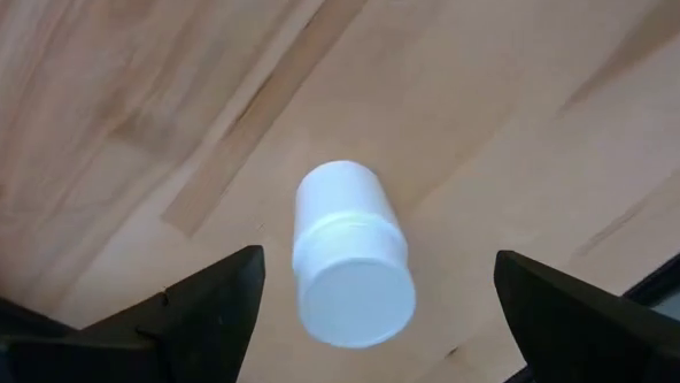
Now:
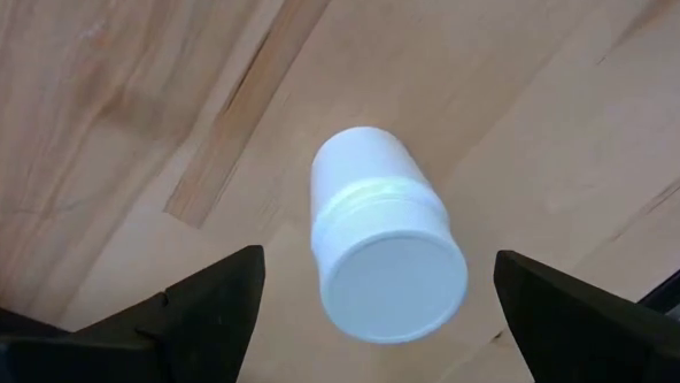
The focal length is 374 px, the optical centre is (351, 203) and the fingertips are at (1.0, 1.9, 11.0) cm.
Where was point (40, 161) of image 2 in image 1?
[55, 167]
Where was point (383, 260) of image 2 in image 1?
[351, 280]
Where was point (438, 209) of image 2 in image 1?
[399, 243]
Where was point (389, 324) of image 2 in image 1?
[354, 332]
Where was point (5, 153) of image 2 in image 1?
[24, 158]
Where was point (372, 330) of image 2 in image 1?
[339, 336]
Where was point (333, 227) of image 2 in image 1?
[313, 248]
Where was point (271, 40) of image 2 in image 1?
[273, 81]
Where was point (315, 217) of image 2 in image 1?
[297, 237]
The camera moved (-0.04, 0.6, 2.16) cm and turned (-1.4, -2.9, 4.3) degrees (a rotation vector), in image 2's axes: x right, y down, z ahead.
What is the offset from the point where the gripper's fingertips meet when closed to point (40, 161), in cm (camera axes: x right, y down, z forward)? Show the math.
In image 1: (55, 167)
Lens distortion: small
Without the rotation = (55, 167) rotated by (1.4, 2.9, -4.3) degrees = (82, 180)
Shift in x = 82 - 40 = 42 px
Pixels from centre = 82 - 351 = -269 px
Depth = (focal length * move right - pixels from centre * move ahead) / shift = (374 * (-0.04) - (-269) * 2.16) / 42 = (-14.96 - (-581.04)) / 42 = 566.08 / 42 = 13.5 cm
Right of the camera ≈ -11.4 cm
Down from the camera ≈ -1.5 cm
Offset = (right, down, depth) - fingertips = (-11.4, -1.5, 13.5) - (1.0, 1.9, 11.0) = (-12.4, -3.4, 2.5) cm
Between the fingers? no
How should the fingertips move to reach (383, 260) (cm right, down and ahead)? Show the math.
In image 1: (351, 280)
Lens distortion: small
Without the rotation = (351, 280) rotated by (1.4, 2.9, -4.3) degrees = (375, 270)
Shift in y = 270 - 260 = 10 px
Pixels from centre = 270 - 203 = 67 px
Depth = (focal length * move down - pixels from centre * move ahead) / shift = (374 * 0.6 - 67 * 2.16) / 10 = (224.4 - 144.72) / 10 = 79.68 / 10 = 8.0 cm
Right of the camera = (x - centre x) * depth / focal length = (383 - 351) * 8.0 / 374 = 0.7 cm
Down from the camera = (y - centre y) * depth / focal length = (260 - 203) * 8.0 / 374 = 1.2 cm
Offset = (right, down, depth) - fingertips = (0.7, 1.2, 8.0) - (1.0, 1.9, 11.0) = (-0.3, -0.7, -3.0) cm
Between the fingers? maybe
